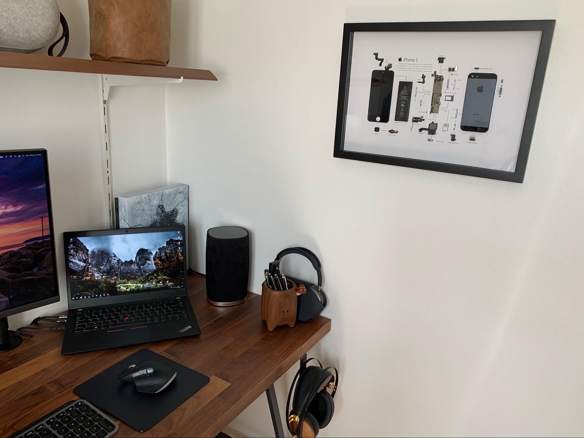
**Question:** Is the black laptop set back farther from the camera than the wireless mouse?
**Answer:** Yes

**Question:** Is the wooden pen holder set back farther from the camera than the spot at <8, 27>?
**Answer:** Yes

**Question:** camera to the black over-ear headphone at <313, 291> distance pls
Answer in metres.
**Answer:** 1.62 m

**Question:** Is distance camera to the laptop keyboard at <130, 314> smaller than 0.68 m?
**Answer:** No

**Question:** How far is the wireless mouse at <149, 376> from the black over-ear headphone at <313, 291>, in metres?
**Answer:** 0.46 m

**Question:** Work out how far the headphone headband at <308, 256> is from the camera's viewpoint. Answer in metres.
**Answer:** 1.65 m

**Question:** How far does the spot at <509, 366> lie from the point of view of this shot, in metres?
**Answer:** 1.49 m

